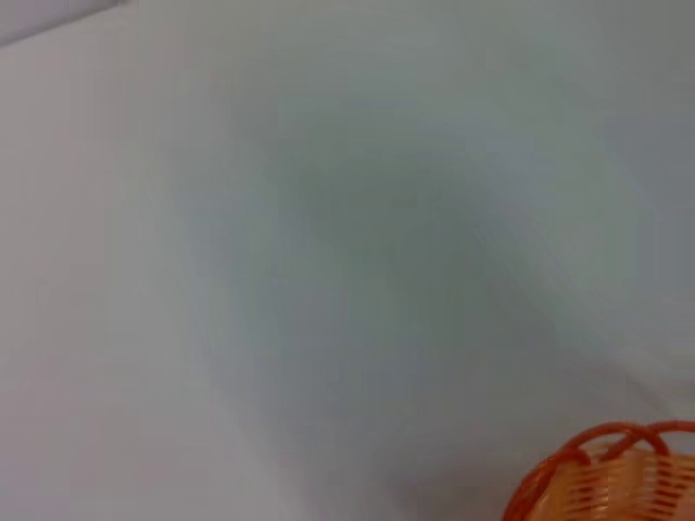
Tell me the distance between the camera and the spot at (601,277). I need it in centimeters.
It's 28.4 centimeters away.

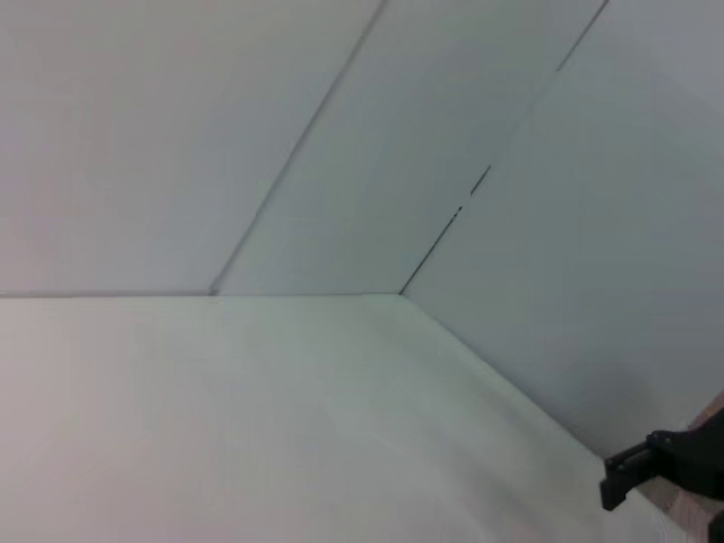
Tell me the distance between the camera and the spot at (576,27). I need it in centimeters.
It's 81.9 centimeters away.

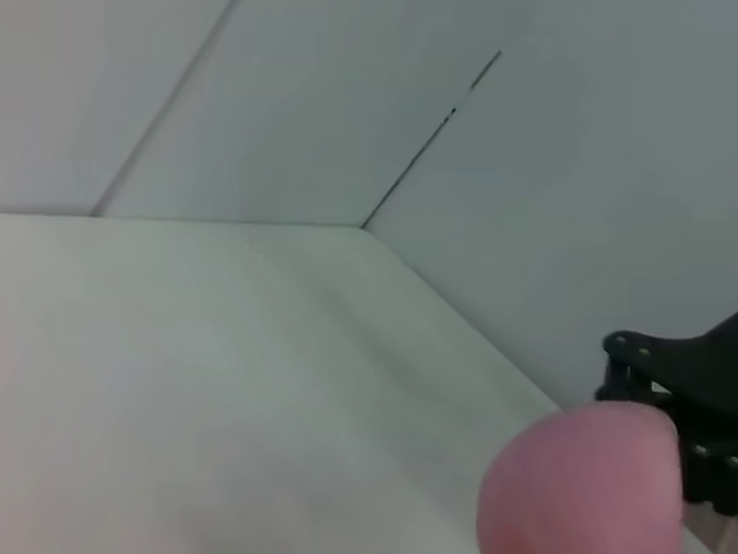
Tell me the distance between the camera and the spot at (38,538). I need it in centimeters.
It's 39.5 centimeters away.

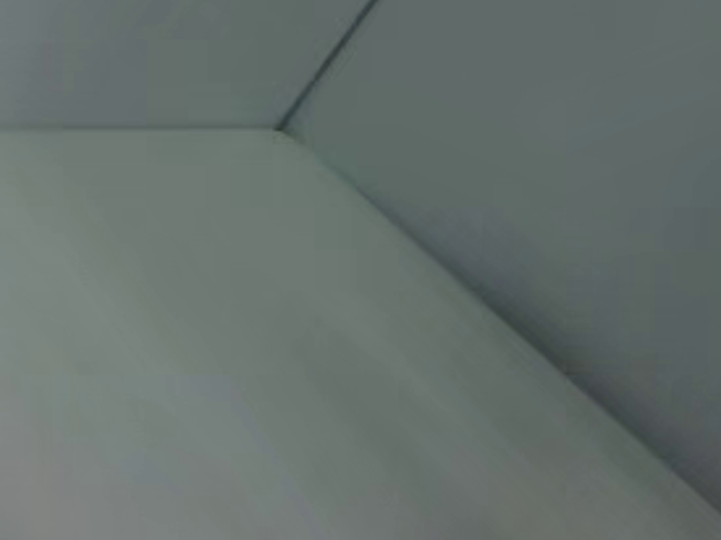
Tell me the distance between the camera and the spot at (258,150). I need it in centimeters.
It's 92.5 centimeters away.

